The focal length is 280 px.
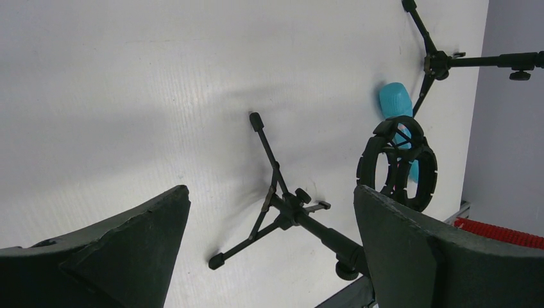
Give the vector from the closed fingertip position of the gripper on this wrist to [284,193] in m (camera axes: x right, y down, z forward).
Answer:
(0.012, 0.024, 0.176)

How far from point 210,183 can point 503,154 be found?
0.705m

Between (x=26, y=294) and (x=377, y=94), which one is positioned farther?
(x=377, y=94)

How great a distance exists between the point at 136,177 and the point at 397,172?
0.797 ft

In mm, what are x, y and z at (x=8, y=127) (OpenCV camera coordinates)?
(-214, -24, 220)

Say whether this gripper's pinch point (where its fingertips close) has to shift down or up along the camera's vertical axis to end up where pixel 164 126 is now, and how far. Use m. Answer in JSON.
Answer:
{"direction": "up", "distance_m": 0.050}

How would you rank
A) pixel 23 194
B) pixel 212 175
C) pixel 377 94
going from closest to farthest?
pixel 23 194 → pixel 212 175 → pixel 377 94

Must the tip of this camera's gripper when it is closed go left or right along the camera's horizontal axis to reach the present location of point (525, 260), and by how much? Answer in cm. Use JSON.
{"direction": "right", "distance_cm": 4.6}

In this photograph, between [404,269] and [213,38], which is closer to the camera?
[404,269]

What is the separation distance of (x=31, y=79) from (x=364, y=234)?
0.894 feet

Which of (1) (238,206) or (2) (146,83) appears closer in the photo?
(2) (146,83)

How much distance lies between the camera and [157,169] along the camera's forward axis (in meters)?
0.289

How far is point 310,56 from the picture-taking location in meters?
0.361

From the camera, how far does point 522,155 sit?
627 millimetres

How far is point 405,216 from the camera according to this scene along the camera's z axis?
97mm

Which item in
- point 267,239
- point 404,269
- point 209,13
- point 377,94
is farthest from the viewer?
point 377,94

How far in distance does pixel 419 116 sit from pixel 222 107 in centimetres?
39.7

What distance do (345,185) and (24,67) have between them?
410mm

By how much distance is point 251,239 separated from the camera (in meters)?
0.332

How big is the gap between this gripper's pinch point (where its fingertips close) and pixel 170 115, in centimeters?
18.2

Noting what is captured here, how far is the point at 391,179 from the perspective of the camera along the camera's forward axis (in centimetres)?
21.2

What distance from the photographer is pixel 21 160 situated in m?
0.229

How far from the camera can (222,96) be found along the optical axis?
0.310m

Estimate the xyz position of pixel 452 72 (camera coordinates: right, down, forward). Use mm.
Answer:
(356, -170, 555)

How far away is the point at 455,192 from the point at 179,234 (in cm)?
73.9

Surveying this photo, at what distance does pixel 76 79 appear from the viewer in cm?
23.6

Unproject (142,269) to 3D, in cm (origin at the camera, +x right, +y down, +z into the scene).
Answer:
(-4.6, 3.9, 9.5)
